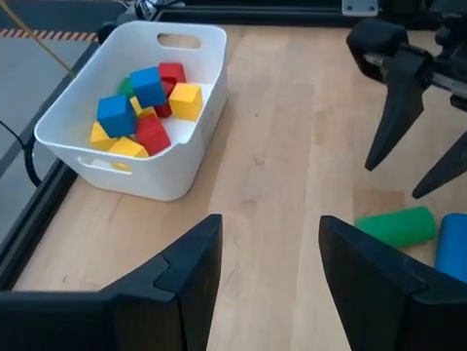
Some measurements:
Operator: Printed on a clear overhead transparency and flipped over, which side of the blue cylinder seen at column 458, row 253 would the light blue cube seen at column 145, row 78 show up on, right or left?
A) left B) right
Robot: B)
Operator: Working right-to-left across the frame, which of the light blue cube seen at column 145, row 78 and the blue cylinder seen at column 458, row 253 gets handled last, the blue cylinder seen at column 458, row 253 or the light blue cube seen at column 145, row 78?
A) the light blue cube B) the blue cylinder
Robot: A)
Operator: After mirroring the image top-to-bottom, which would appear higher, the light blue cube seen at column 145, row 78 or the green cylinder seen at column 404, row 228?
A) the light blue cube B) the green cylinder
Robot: B)
